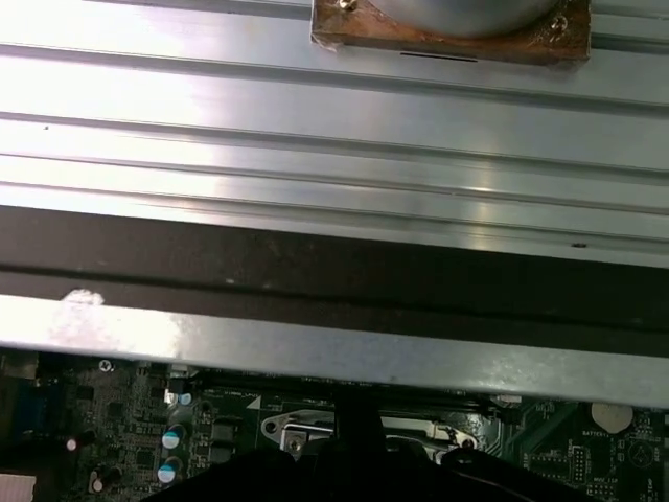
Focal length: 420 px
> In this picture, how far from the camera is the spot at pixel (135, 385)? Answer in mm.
About 197 millimetres
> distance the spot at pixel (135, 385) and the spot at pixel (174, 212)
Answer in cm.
About 9.4 centimetres
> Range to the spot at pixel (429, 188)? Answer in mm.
About 237 millimetres
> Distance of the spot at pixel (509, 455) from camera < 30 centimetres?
Yes
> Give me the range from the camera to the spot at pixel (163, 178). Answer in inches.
About 9.2 inches
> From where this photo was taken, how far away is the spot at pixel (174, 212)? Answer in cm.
About 23.3 centimetres
